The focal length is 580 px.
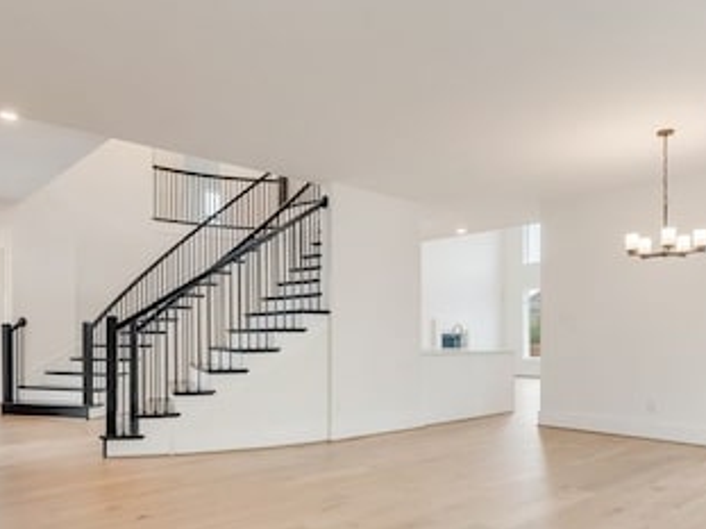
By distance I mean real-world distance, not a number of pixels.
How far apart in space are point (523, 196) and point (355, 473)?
4.02 meters

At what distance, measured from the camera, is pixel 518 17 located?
3046mm

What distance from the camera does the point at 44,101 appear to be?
3.75 metres

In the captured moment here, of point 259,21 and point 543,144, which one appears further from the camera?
point 543,144

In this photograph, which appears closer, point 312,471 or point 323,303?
point 312,471

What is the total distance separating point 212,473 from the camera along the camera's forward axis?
4.20m

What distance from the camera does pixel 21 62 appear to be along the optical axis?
325 cm

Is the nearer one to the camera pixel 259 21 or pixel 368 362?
pixel 259 21

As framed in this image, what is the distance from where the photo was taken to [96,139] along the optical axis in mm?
5188

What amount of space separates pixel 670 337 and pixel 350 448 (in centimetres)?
348

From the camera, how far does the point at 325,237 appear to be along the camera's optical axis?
6120mm

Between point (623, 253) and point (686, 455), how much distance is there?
226 centimetres

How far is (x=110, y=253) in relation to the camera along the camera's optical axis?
8.30 meters

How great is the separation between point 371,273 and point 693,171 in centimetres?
324

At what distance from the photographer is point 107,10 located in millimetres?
2816

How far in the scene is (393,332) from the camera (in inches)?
260

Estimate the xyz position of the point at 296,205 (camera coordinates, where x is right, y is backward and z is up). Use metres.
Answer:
(-0.69, -6.70, 0.62)

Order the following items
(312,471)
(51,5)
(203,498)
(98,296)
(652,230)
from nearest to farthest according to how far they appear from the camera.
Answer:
(51,5) → (203,498) → (312,471) → (652,230) → (98,296)

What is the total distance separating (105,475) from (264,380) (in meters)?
1.77

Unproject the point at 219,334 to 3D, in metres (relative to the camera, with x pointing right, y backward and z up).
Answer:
(-1.68, -6.99, -0.90)

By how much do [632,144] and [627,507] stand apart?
9.64ft

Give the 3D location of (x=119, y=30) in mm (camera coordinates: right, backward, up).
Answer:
(-1189, -2989, 1147)

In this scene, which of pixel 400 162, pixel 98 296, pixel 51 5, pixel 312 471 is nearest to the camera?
pixel 51 5
